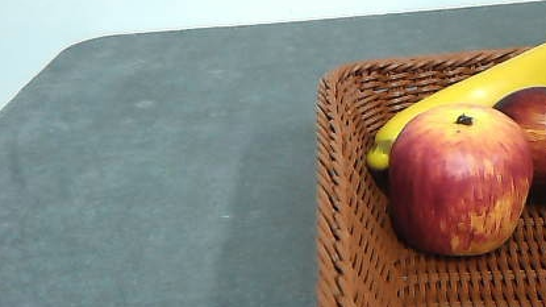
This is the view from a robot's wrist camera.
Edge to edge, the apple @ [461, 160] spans 6.7 cm.
